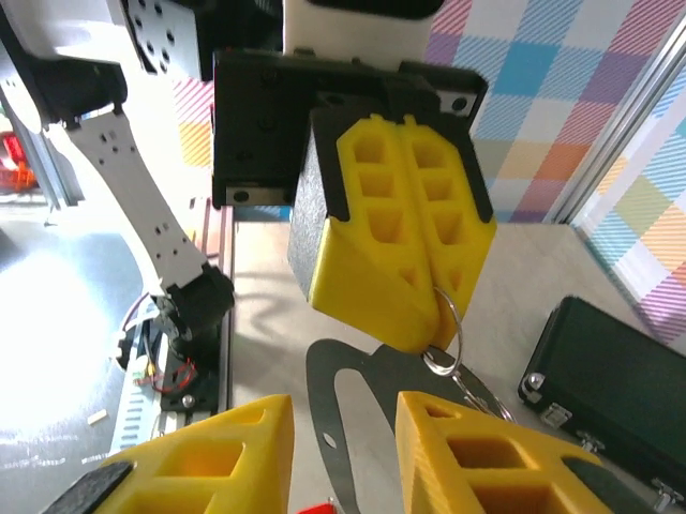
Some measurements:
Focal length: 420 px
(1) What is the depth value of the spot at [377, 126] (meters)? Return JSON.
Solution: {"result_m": 0.125}
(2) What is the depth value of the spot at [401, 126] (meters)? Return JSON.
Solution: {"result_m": 0.129}
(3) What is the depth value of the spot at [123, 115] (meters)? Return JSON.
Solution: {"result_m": 0.415}
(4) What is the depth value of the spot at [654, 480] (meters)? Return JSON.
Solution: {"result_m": 0.521}
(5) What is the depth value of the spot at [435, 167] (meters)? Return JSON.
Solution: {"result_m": 0.128}
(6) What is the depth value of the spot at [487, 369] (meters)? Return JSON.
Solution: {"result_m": 0.631}
